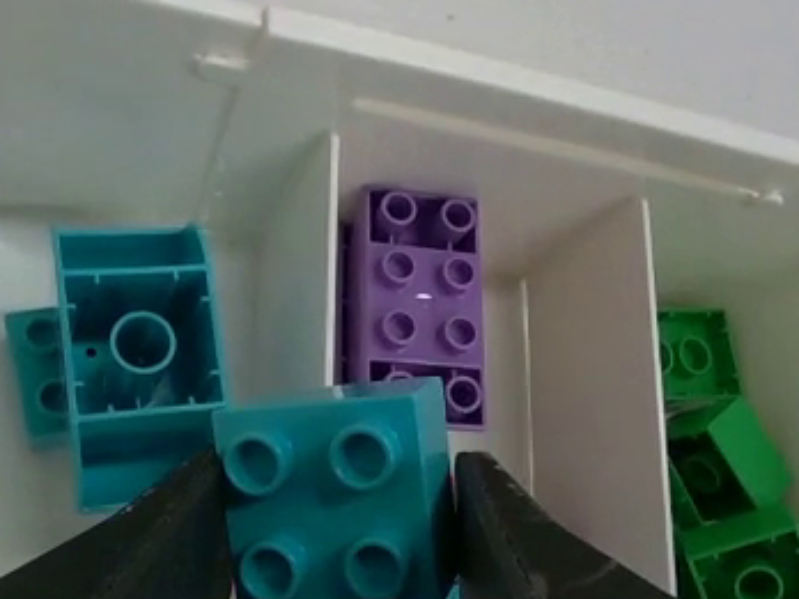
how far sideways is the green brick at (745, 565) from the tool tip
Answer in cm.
Roughly 10.6 centimeters right.

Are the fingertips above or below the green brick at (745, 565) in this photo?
The fingertips appear above the green brick at (745, 565) in the photo.

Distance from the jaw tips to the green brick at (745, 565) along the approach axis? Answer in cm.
About 3.6 centimeters along the axis.

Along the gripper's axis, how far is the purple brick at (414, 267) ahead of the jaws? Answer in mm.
79 millimeters in the pointing direction.

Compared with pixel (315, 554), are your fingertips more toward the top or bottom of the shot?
The fingertips are nearer the top of the shot than pixel (315, 554).

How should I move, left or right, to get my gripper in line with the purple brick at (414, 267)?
Should be right.

